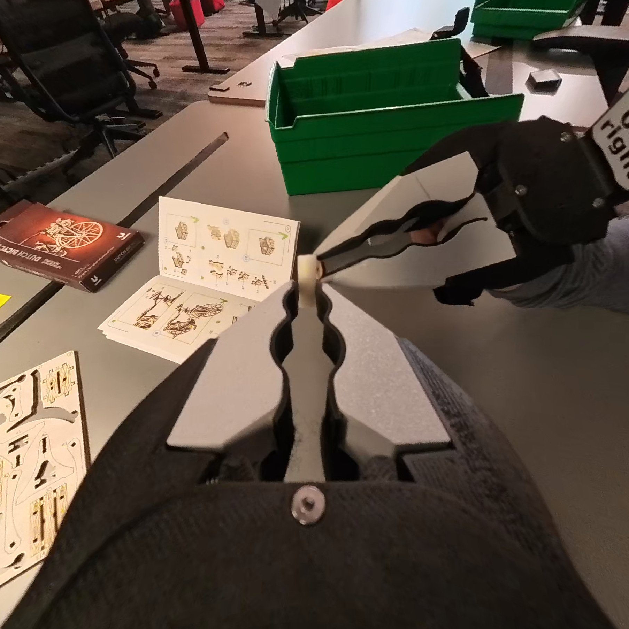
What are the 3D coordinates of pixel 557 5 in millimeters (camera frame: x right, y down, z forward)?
(657, -839, 764)

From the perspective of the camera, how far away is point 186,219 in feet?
0.976

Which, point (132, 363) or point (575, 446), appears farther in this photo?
point (132, 363)

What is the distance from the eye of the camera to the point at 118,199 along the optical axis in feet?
1.395

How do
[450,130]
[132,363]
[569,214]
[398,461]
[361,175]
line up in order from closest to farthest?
[398,461], [569,214], [132,363], [450,130], [361,175]

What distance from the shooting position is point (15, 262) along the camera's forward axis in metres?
0.336

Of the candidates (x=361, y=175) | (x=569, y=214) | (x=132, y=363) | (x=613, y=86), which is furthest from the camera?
(x=613, y=86)

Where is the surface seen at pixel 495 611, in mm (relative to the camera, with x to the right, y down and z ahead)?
(25, 41, 40)

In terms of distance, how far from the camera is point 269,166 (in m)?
0.449

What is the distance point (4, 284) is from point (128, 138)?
2032 millimetres

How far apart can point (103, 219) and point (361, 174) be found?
369 millimetres

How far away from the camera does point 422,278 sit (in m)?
0.147

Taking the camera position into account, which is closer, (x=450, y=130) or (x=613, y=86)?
(x=450, y=130)

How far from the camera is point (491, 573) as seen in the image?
43 mm

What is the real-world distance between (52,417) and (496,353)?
0.391 meters

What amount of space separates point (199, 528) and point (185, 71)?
4076 mm

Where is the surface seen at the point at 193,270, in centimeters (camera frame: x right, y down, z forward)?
(-13.5, -4.9, 31.2)

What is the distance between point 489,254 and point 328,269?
186mm

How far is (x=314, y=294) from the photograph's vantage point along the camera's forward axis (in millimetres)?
149

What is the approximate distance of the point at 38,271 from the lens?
325mm

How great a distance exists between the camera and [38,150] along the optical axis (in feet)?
6.933

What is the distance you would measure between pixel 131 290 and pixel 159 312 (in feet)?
0.227

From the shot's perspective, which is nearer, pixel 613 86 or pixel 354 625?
pixel 354 625
